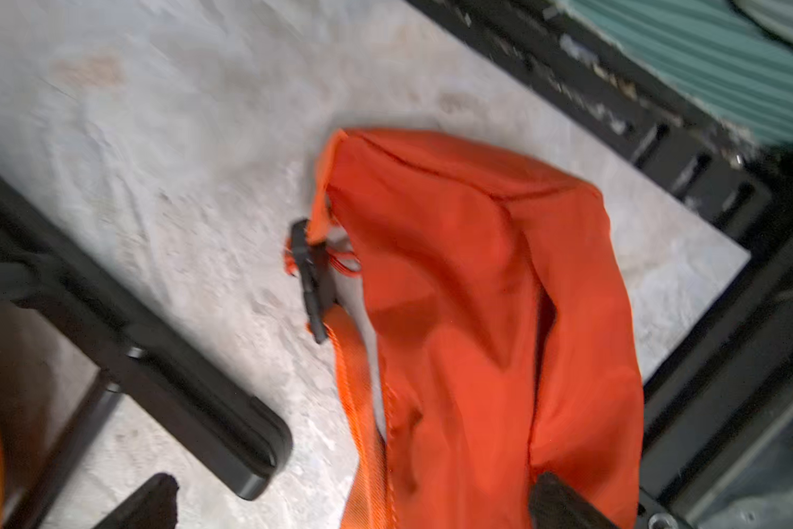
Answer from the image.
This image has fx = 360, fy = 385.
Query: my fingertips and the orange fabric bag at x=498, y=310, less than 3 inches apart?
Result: No.
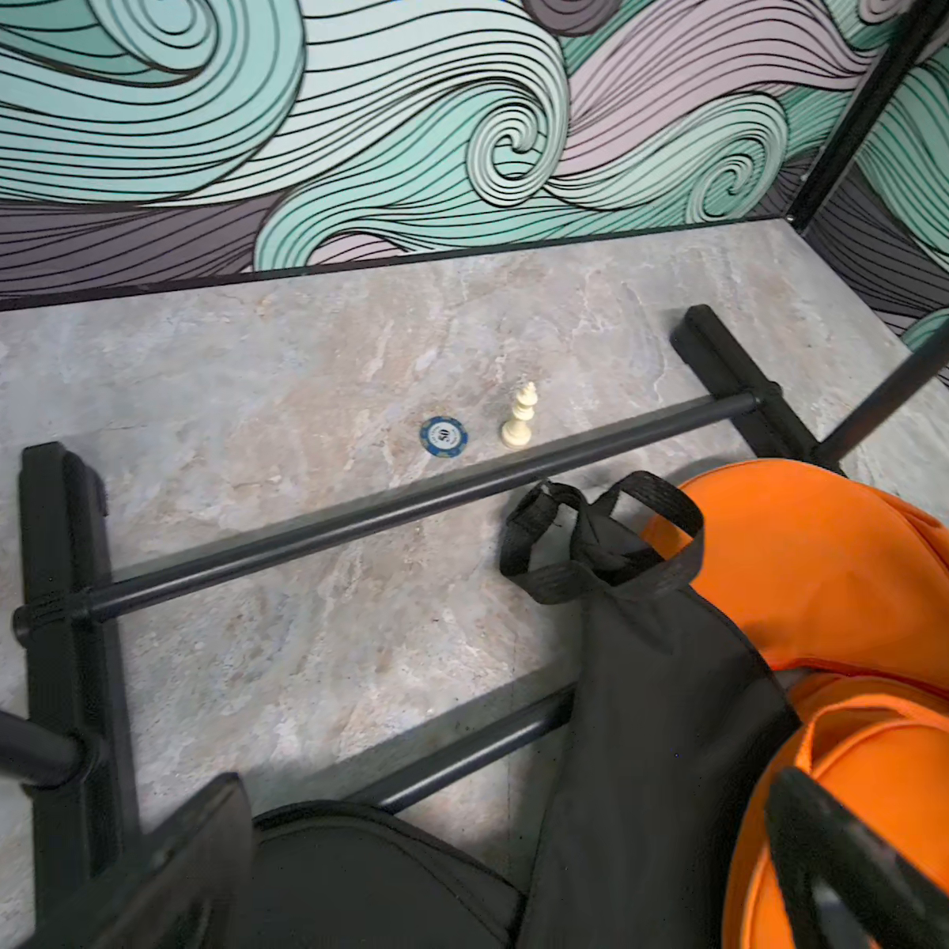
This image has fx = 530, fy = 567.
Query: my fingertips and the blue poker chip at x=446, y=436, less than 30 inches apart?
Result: Yes.
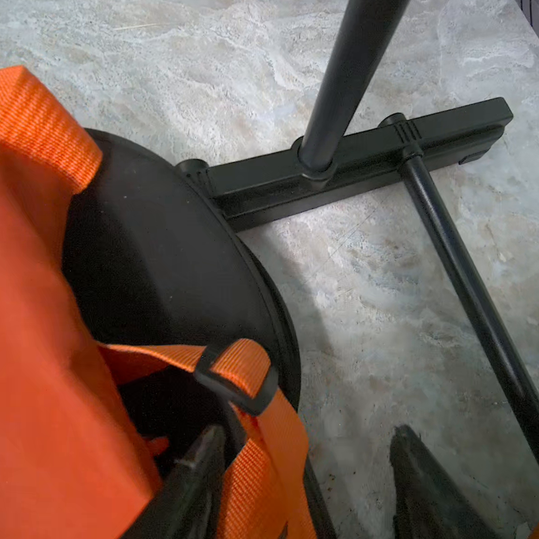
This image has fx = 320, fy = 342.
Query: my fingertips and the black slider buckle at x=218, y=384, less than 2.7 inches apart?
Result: Yes.
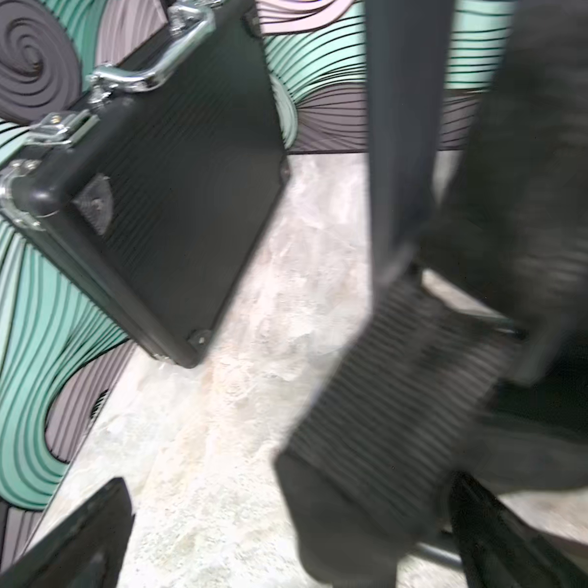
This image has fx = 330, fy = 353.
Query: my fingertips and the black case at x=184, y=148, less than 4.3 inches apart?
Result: No.
